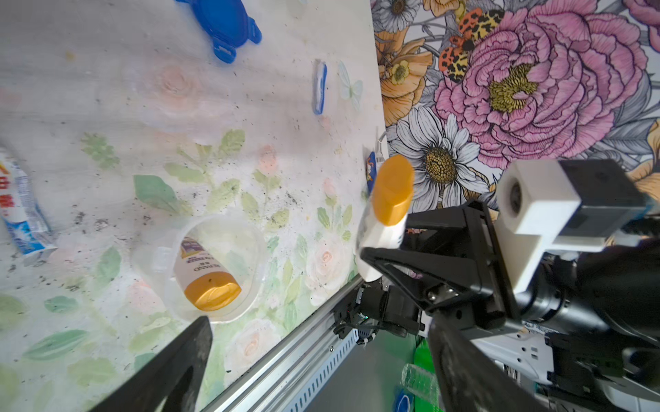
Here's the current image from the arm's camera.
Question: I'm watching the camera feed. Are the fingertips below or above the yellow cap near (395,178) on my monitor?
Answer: below

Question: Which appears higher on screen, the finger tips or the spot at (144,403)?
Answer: the finger tips

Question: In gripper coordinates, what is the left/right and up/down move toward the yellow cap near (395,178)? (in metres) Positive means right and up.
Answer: (0.044, 0.035)

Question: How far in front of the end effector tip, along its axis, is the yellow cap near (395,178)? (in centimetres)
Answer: 7.0

